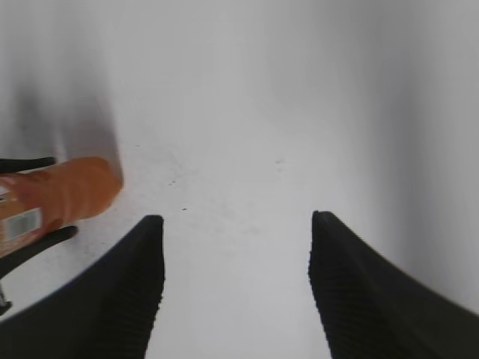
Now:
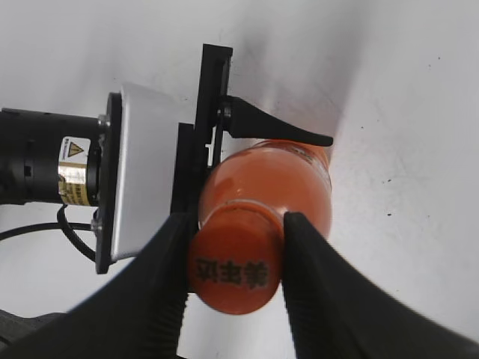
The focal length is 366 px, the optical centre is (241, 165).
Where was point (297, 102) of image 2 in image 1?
[83, 139]
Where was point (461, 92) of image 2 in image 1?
[195, 92]
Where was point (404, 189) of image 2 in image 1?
[186, 184]
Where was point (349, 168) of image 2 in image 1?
[141, 181]
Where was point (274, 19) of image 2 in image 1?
[41, 79]
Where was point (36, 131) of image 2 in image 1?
out of view
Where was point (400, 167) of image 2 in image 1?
[176, 167]
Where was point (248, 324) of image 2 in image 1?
hidden
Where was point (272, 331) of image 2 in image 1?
hidden
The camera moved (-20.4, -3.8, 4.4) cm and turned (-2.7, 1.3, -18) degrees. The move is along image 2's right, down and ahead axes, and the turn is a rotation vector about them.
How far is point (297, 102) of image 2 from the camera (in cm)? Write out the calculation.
Match in image 1: (83, 139)
Lens distortion: small
Corrected for the turn = (83, 139) rotated by (2.7, -1.3, 18) degrees = (91, 72)
Shift in x = 91 − 297 = -206 px
Pixels from centre = 91 − 241 = -150 px
Depth = (focal length × move right − pixels from centre × move ahead) ÷ shift = (366 × (-20.4) − (-150) × 4.4) ÷ (-206) = (-7466.4 − (-660)) ÷ (-206) = -6806.4 ÷ (-206) = 33.0 cm
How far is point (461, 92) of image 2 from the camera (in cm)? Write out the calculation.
Match in image 1: (195, 92)
Lens distortion: small
Corrected for the turn = (195, 92) rotated by (2.7, -1.3, 18) degrees = (214, 62)
Shift in x = 214 − 461 = -247 px
Pixels from centre = 214 − 241 = -27 px
Depth = (focal length × move right − pixels from centre × move ahead) ÷ shift = (366 × (-20.4) − (-27) × 4.4) ÷ (-247) = (-7466.4 − (-118.8)) ÷ (-247) = -7347.6 ÷ (-247) = 29.7 cm
